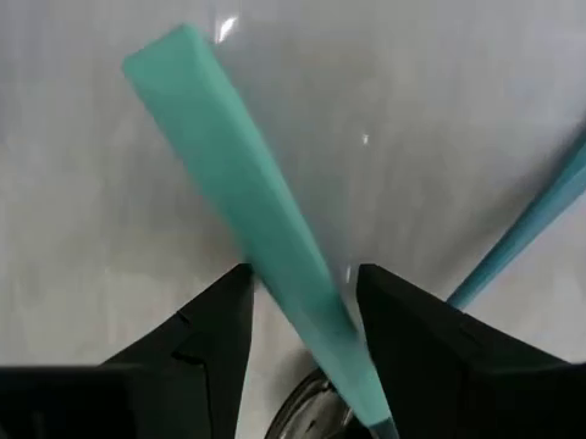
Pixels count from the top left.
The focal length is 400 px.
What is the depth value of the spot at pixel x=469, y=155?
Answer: 10.3 cm from the camera.
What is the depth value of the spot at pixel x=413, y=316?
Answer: 7.8 cm from the camera.
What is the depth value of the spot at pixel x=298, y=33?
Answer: 9.3 cm from the camera.
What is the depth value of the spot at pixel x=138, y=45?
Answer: 9.4 cm from the camera.
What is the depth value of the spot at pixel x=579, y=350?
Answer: 12.1 cm from the camera.
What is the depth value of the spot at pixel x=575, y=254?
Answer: 11.2 cm from the camera.
